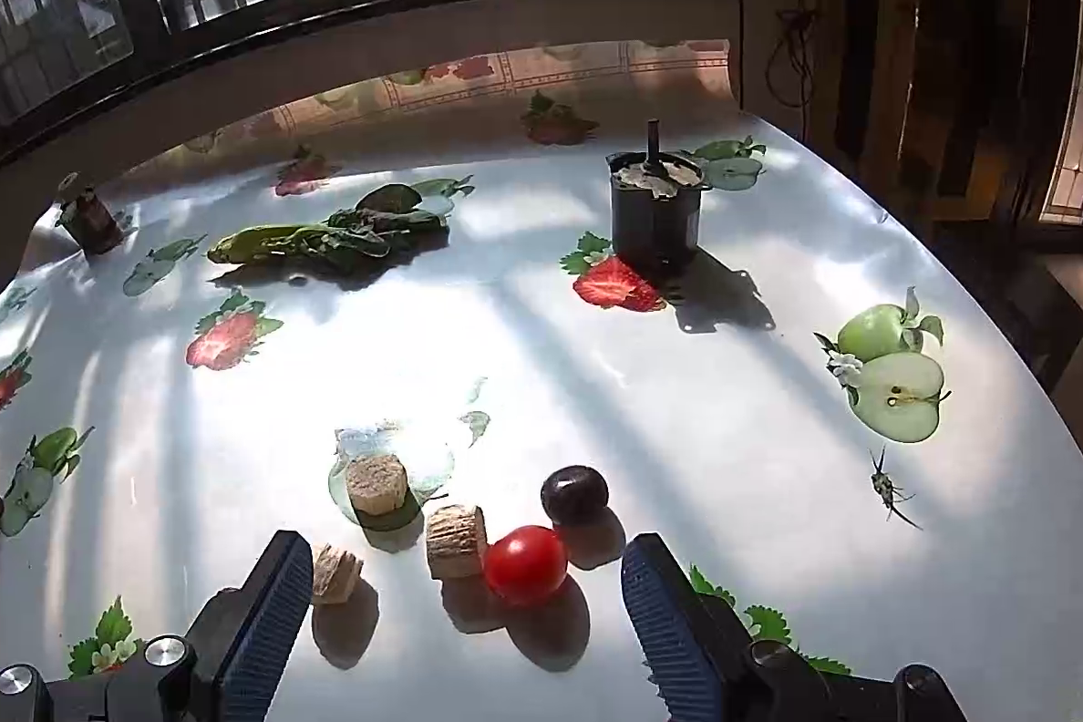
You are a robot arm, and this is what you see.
* **the red tomato seen at (526, 567) depth value:** 186 millimeters
* **true width of the red tomato seen at (526, 567):** 29 millimeters
